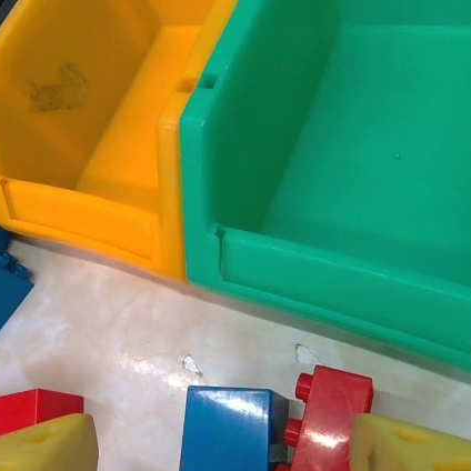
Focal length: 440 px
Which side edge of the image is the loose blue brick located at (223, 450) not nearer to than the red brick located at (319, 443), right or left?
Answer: Right
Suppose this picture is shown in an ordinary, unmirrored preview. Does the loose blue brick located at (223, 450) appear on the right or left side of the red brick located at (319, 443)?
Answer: Left
